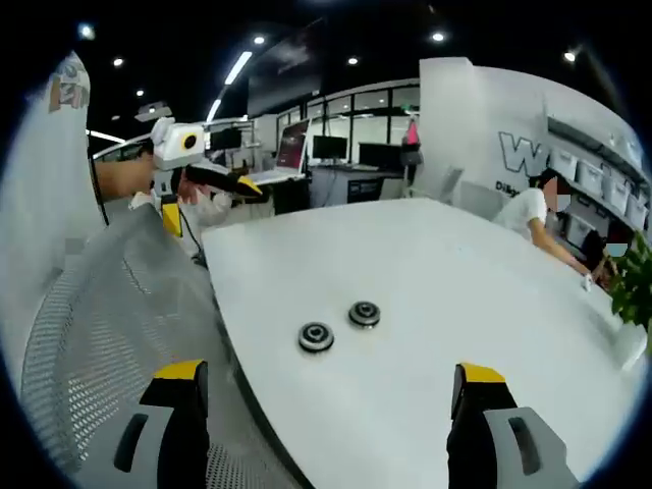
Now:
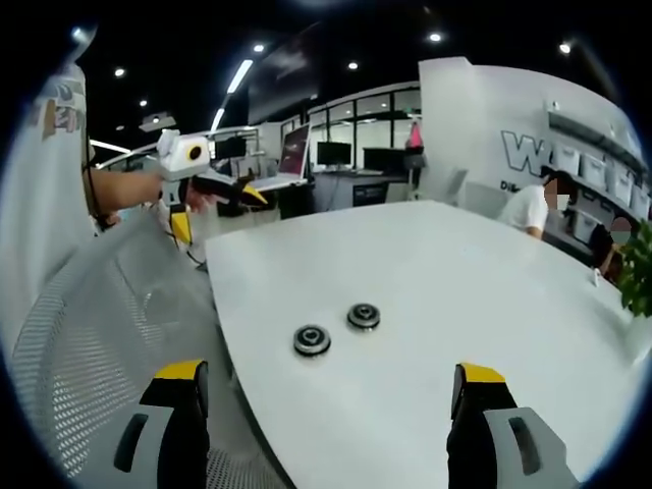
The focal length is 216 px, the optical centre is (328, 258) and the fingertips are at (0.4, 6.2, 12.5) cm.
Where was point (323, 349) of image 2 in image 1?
[327, 346]
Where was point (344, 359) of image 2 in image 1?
[347, 356]
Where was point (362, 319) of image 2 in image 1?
[363, 317]
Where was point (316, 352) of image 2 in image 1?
[319, 349]
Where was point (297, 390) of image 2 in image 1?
[303, 386]
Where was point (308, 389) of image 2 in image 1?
[312, 387]
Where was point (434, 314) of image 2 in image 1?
[431, 312]
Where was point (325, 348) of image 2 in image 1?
[328, 345]
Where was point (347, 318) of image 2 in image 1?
[349, 315]
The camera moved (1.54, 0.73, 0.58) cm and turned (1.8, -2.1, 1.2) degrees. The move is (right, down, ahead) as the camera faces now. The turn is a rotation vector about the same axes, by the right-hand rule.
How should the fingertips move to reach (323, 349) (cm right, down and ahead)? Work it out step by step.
Match in image 1: (327, 346)
Lens distortion: small
Without the rotation = (327, 346) rotated by (-1.8, 2.1, -1.2) degrees = (337, 354)
Parallax in x = 337 - 323 = 14 px
Pixels from centre = 337 - 328 = 9 px
Depth = (focal length * move right - pixels from centre * move ahead) / parallax = (216 * 1.54 - 9 * 0.58) / 14 = (332.64 - 5.22) / 14 = 327.42 / 14 = 23.4 cm
Right of the camera ≈ -0.5 cm
Down from the camera ≈ 10.5 cm
Offset = (right, down, depth) - fingertips = (-0.5, 10.5, 23.4) - (0.4, 6.2, 12.5) = (-0.9, 4.3, 10.9) cm
Between the fingers? no
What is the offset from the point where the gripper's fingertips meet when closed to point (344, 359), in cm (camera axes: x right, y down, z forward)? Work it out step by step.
Match in image 1: (347, 356)
Lens distortion: small
Without the rotation = (347, 356) rotated by (-1.8, 2.1, -1.2) degrees = (358, 364)
Parallax in x = 358 - 344 = 14 px
Pixels from centre = 358 - 328 = 30 px
Depth = (focal length * move right - pixels from centre * move ahead) / parallax = (216 * 1.54 - 30 * 0.58) / 14 = (332.64 - 17.4) / 14 = 315.24 / 14 = 22.5 cm
Right of the camera ≈ 1.8 cm
Down from the camera ≈ 11.3 cm
Offset = (right, down, depth) - fingertips = (1.8, 11.3, 22.5) - (0.4, 6.2, 12.5) = (1.4, 5.1, 10.0) cm
Between the fingers? no
